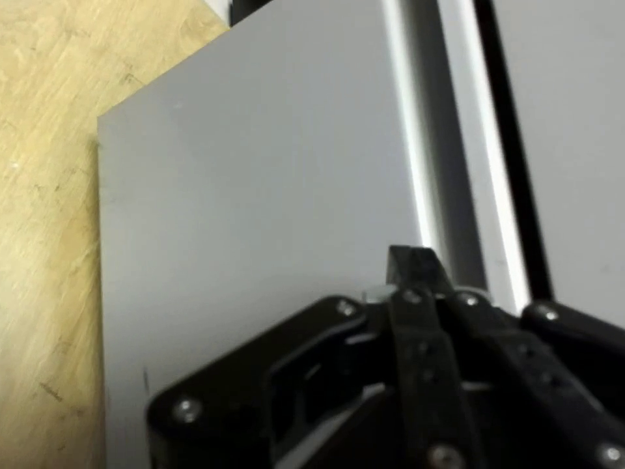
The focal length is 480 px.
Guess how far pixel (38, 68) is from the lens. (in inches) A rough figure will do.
16 inches
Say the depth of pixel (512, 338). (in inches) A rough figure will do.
4 inches
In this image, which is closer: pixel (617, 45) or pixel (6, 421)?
Pixel (617, 45)
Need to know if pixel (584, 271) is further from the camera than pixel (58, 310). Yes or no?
No
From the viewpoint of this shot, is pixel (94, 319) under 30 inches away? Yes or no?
Yes
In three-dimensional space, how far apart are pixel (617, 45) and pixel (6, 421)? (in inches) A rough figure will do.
16 inches
